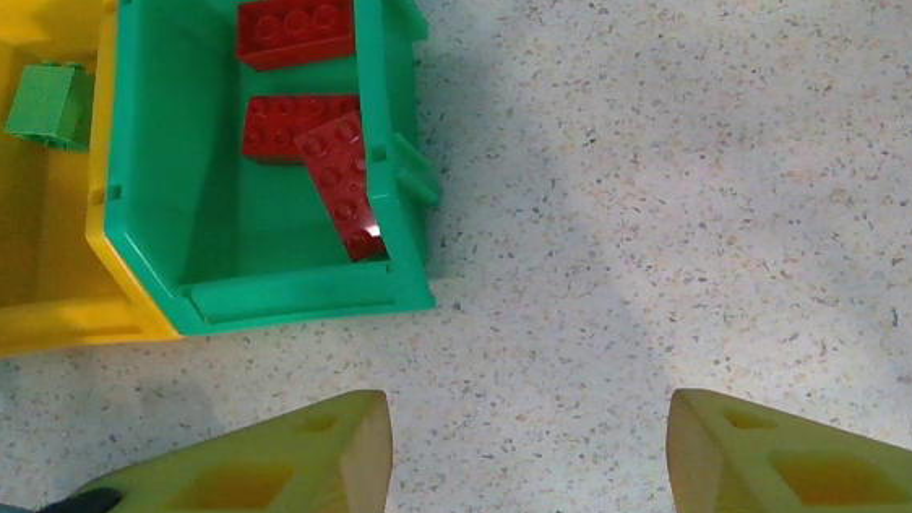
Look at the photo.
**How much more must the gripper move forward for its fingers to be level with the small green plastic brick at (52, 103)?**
24.4 cm forward.

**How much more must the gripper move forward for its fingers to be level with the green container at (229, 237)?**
20.4 cm forward.

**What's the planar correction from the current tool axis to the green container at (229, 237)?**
To line the gripper up with the green container at (229, 237) in its own frame, it should move 14.7 cm to the left and 9.1 cm down.

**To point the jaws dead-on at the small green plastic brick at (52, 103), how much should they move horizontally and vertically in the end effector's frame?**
The gripper should go 24.6 cm to the left and 3.4 cm down.

